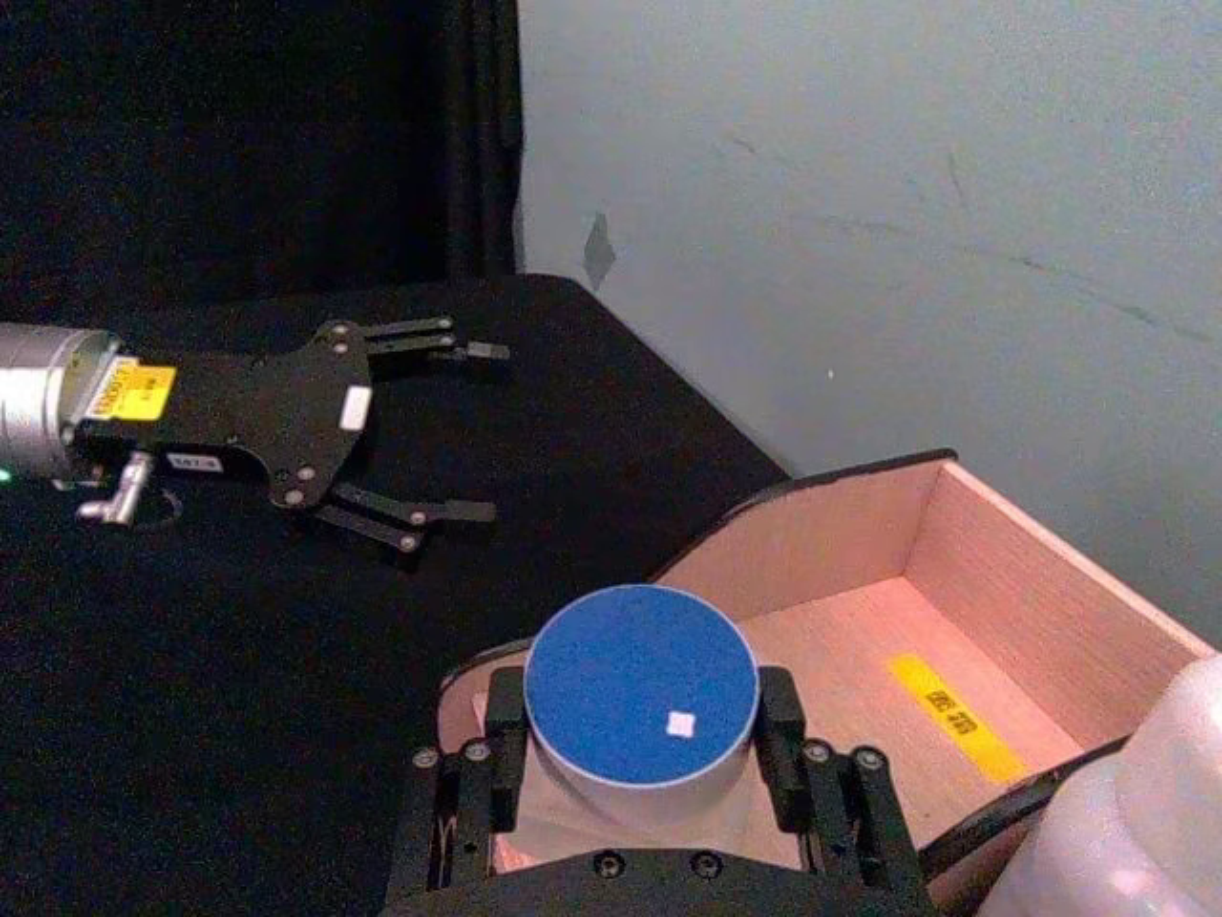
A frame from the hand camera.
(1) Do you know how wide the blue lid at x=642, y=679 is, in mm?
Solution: 46 millimetres
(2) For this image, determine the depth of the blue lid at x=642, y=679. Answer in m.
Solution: 0.149 metres
